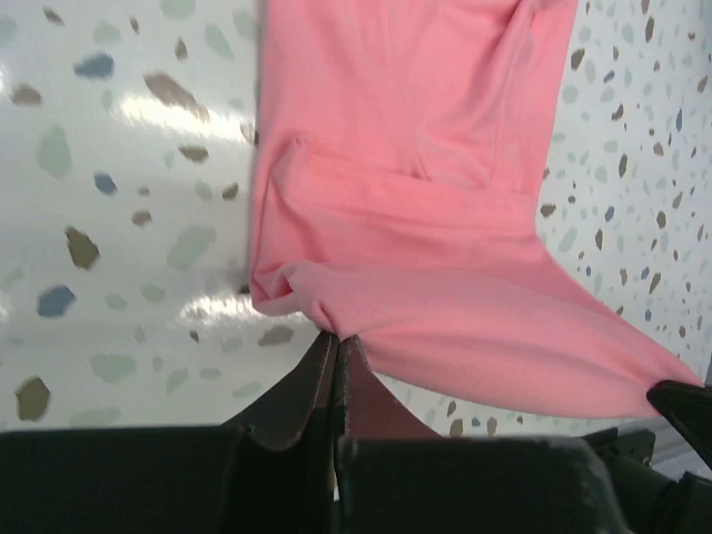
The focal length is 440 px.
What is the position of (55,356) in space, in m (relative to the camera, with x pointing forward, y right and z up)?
(0.193, -0.139, -0.039)

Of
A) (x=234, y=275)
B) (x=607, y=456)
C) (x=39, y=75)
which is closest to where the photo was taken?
(x=39, y=75)

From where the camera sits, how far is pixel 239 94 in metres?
0.215

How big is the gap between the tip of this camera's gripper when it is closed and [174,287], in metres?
0.110

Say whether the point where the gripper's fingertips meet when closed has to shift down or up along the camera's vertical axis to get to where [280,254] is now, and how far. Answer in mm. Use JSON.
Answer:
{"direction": "up", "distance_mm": 33}

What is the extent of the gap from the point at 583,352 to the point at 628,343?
1.14 inches

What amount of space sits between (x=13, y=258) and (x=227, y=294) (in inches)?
3.59

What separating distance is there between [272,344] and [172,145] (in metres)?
0.116

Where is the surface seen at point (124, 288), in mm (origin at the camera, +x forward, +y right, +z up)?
(203, -113, -9)

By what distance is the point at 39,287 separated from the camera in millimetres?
186

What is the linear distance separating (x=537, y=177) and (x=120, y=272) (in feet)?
0.915

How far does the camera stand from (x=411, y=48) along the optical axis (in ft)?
0.851

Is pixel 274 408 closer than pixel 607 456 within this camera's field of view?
Yes

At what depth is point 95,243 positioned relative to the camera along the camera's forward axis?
0.194m

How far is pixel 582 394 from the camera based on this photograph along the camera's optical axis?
218 mm

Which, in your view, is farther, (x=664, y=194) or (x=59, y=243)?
(x=664, y=194)

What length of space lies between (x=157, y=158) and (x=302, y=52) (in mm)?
93

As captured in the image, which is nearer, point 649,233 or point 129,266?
point 129,266

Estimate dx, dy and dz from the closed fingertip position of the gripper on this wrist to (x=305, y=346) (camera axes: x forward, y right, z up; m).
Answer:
(0.109, -0.026, -0.021)

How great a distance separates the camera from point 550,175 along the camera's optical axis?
0.345 m

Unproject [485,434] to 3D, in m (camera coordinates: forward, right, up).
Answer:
(0.357, 0.101, -0.136)

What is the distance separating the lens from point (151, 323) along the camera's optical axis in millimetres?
212

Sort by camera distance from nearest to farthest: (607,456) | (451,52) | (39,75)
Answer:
(39,75) → (451,52) → (607,456)

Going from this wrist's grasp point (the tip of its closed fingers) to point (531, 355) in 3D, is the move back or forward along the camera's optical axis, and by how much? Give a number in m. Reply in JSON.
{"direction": "forward", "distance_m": 0.055}

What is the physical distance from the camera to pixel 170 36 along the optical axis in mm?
196

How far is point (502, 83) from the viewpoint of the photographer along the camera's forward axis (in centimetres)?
29.0

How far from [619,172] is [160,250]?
0.389 meters
